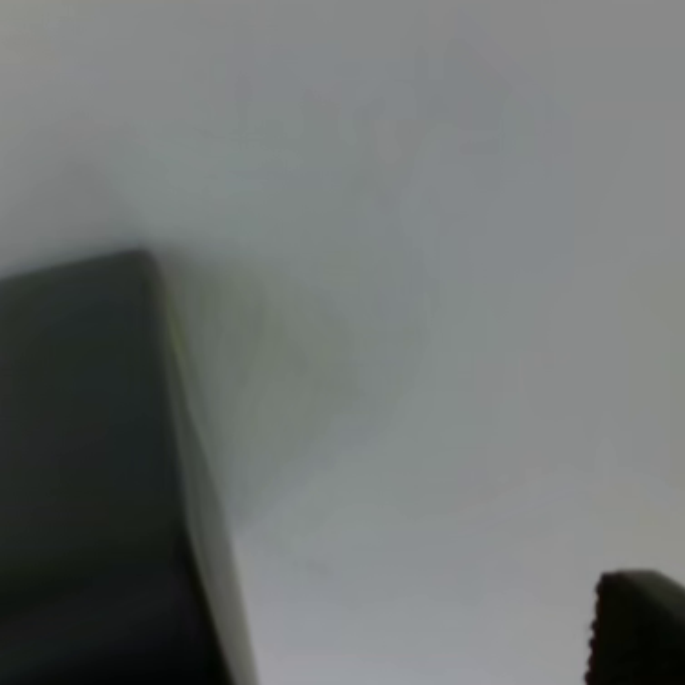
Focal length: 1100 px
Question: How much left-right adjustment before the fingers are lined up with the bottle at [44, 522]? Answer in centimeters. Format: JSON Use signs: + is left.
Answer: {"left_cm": 2.0}

